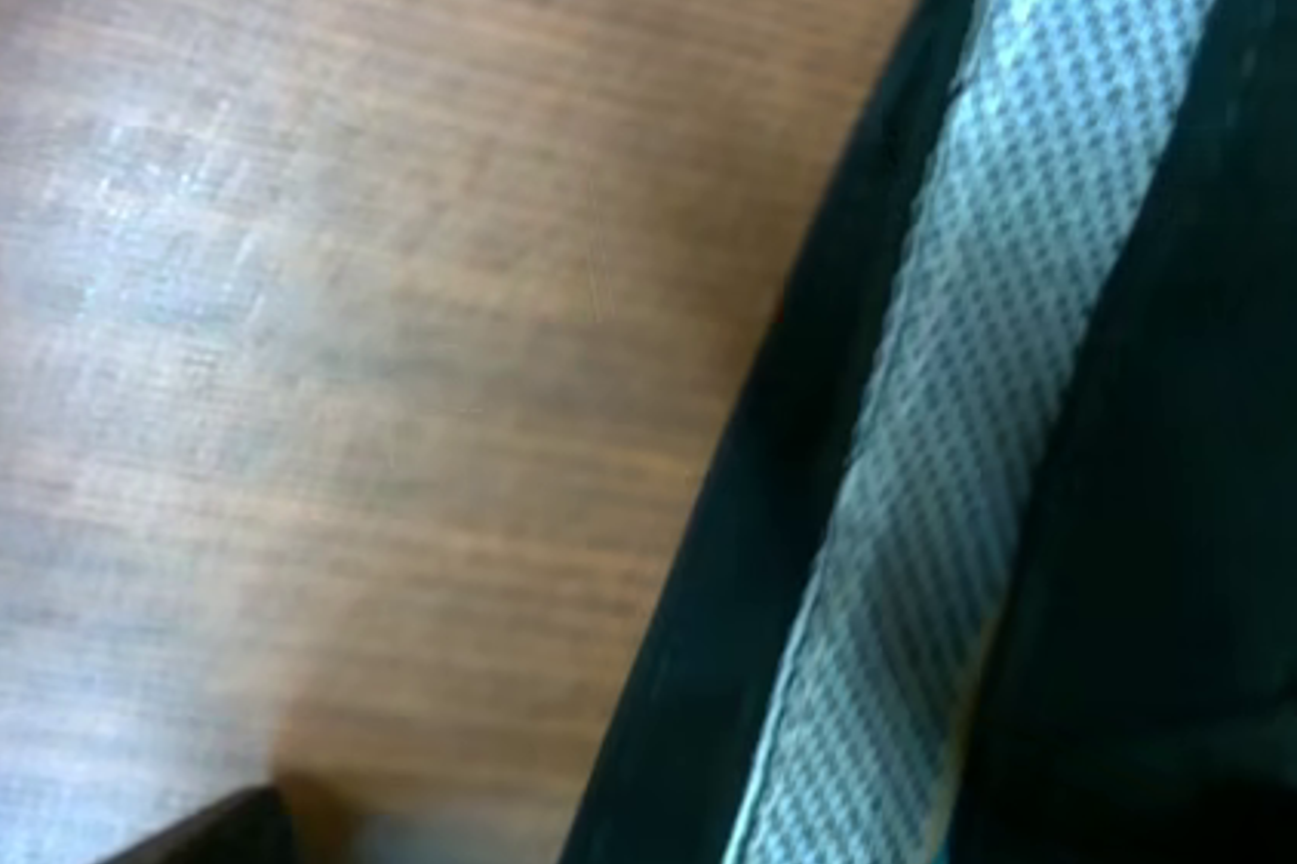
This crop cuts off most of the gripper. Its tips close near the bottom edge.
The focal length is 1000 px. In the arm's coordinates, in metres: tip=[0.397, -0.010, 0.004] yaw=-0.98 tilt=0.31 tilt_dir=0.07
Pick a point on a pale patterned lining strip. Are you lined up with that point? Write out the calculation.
Pale patterned lining strip: pixel (1000, 453)
Going straight down, the gripper lands at: (765, 804)
Error right in the image ≈ 0.025 m
Error up in the image ≈ 0.035 m
Image right, in the arm's axes = (cos(yaw), sin(yaw)) = (cos(-0.98), sin(-0.98)) = (0.557, -0.830)
Image up, in the arm's axes = (-sin(yaw), cos(yaw)) = (0.830, 0.557)
Move = error right × image right + error up × image up = 0.025 × (0.557, -0.830) + 0.035 × (0.830, 0.557) = (0.043, -0.001) m
New position = tip + move = (0.397, -0.010) + (0.043, -0.001) = (0.440, -0.011) m
Length of the move = √(0.043² + (-0.001)²) = 0.043 m
Lined up (within 0.02 m)? 0.043 ≥ 0.02, so no
